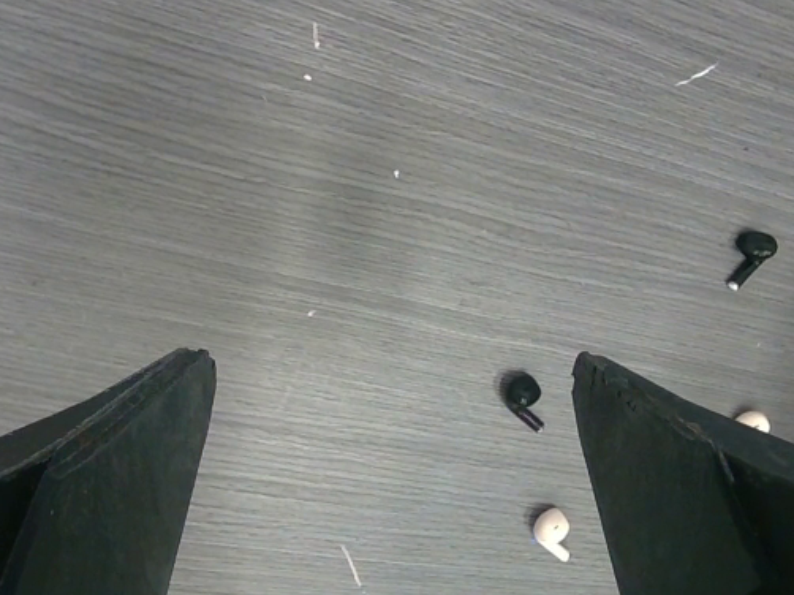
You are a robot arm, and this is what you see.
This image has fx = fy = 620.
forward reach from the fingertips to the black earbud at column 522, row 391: 6.9 cm
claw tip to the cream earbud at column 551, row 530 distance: 20.1 cm
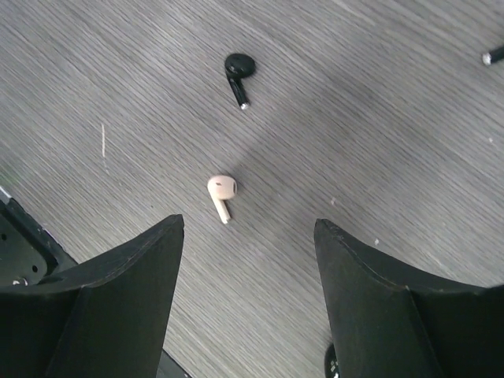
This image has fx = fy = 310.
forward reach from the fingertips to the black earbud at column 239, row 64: 8.6 cm
